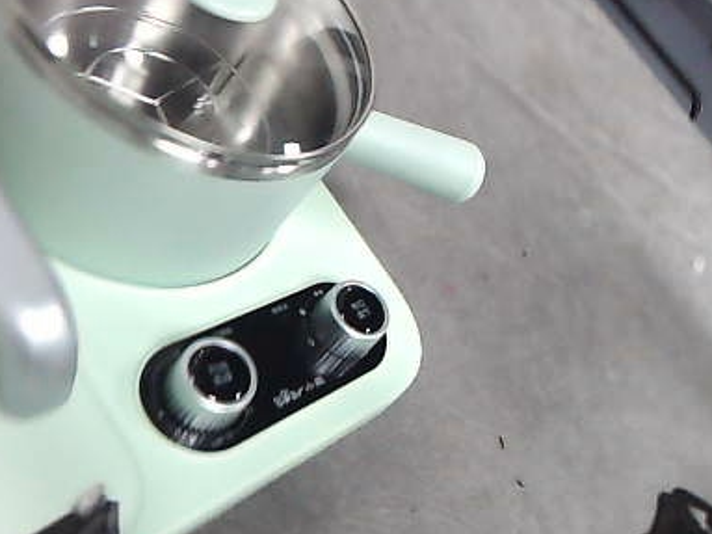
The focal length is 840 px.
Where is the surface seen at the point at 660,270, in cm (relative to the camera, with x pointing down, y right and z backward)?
(0.3, 25.5, -69.8)

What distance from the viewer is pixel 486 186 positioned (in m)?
0.638

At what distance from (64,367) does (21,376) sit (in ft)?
0.041

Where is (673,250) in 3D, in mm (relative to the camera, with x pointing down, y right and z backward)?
(-15, 276, -726)

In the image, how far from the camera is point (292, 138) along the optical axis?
0.348 m

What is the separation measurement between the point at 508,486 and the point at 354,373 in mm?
146

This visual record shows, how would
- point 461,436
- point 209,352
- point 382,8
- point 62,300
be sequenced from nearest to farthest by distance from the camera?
point 62,300 → point 209,352 → point 461,436 → point 382,8

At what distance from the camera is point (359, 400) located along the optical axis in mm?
394

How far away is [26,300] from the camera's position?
261 millimetres

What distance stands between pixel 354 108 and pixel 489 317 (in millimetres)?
236

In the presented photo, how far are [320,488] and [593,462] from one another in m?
0.203

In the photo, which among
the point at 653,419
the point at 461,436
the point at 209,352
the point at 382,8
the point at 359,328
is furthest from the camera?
the point at 382,8

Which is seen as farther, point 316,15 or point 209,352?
point 316,15

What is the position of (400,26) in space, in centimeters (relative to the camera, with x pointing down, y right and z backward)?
(-19.4, 3.7, -69.8)

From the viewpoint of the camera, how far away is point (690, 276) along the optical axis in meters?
0.715

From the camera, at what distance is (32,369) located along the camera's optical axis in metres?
0.265

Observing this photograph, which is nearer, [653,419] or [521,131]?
[653,419]

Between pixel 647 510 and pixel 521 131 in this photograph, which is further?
pixel 521 131

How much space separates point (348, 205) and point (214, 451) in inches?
9.61

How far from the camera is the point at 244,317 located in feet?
1.257

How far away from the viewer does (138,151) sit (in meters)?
0.301

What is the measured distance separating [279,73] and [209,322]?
111mm

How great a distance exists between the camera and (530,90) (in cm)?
75.1
